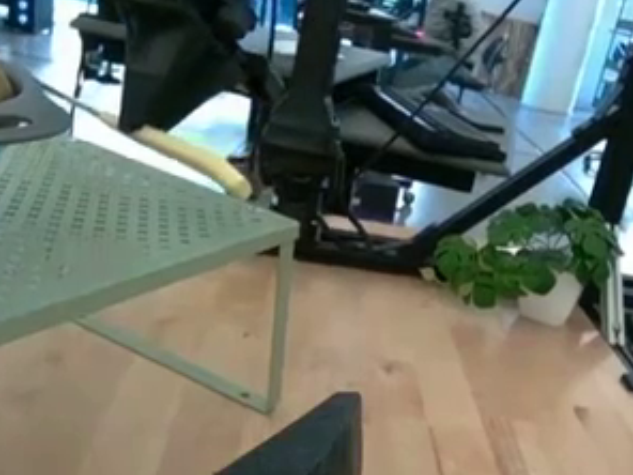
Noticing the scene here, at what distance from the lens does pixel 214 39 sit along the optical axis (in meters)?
0.45

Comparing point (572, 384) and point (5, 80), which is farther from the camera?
point (572, 384)

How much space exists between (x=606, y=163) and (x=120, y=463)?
598 mm

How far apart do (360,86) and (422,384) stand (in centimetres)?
82.4

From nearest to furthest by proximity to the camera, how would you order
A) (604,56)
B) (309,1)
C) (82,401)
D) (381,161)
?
1. (82,401)
2. (309,1)
3. (381,161)
4. (604,56)

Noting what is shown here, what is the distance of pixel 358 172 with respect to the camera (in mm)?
1150

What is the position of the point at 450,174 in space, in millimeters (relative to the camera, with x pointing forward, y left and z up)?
(1175, -230, 108)

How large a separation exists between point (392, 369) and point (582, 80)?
17.048ft

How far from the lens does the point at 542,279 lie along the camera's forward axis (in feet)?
2.32

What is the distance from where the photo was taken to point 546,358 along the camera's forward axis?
0.67 m

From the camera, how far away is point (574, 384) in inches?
24.62

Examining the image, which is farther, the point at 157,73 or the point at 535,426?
the point at 535,426

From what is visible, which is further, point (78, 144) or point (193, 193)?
point (78, 144)

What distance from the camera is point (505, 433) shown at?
535 millimetres

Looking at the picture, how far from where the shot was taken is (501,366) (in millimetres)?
638

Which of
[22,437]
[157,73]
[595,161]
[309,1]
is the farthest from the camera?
[595,161]

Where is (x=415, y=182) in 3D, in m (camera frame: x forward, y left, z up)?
(1.212, -0.177, 0.095)

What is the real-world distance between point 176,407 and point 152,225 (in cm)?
15.6

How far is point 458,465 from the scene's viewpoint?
0.49 m

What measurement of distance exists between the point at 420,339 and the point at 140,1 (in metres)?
0.39

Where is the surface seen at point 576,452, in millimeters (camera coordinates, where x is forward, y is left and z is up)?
(520, -208, -173)

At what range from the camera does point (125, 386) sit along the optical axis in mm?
536

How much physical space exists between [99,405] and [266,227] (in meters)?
0.18
